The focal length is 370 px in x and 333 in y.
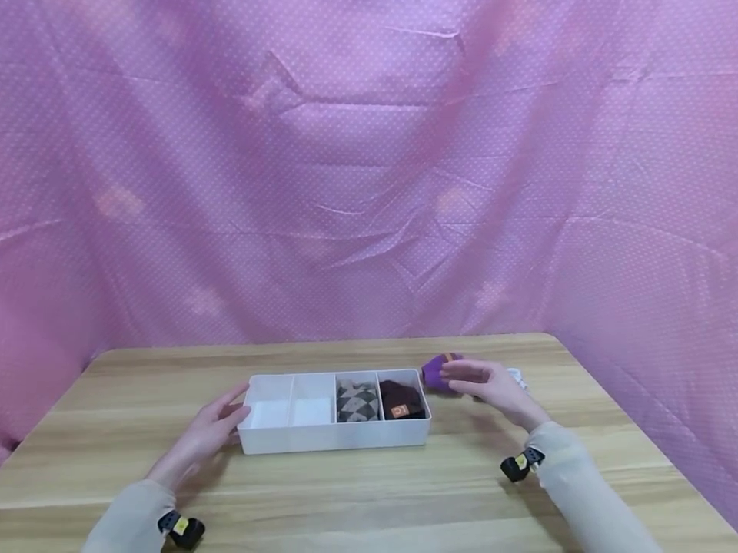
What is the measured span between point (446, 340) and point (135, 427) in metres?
0.631

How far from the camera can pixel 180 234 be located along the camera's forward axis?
681mm

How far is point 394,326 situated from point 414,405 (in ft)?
0.845

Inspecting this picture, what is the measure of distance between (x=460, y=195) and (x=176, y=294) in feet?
1.983

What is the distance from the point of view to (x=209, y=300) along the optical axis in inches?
29.95

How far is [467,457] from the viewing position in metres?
0.571

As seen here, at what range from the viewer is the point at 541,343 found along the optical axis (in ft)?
2.732

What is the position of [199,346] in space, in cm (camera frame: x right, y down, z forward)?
(-36.6, 16.9, 79.2)

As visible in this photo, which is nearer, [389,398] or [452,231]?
[389,398]

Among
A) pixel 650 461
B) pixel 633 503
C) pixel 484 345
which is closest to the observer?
pixel 633 503

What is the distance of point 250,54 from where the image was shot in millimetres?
525

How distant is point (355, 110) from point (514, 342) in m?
0.641

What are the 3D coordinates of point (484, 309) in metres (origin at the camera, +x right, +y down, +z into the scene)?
(0.262, 0.084, 0.841)

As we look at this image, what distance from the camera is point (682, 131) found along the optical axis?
1.943 ft

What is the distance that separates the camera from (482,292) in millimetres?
814

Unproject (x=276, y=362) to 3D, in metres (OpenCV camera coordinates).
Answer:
(-0.192, 0.199, 0.766)

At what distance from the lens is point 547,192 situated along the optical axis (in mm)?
710

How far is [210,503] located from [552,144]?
2.710ft

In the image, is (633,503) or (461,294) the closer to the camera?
(633,503)

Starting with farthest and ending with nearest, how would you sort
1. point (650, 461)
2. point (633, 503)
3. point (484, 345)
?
point (484, 345)
point (650, 461)
point (633, 503)

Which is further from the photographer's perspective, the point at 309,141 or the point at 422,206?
the point at 422,206

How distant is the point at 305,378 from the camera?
630 mm

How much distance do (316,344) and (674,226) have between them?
0.705 metres
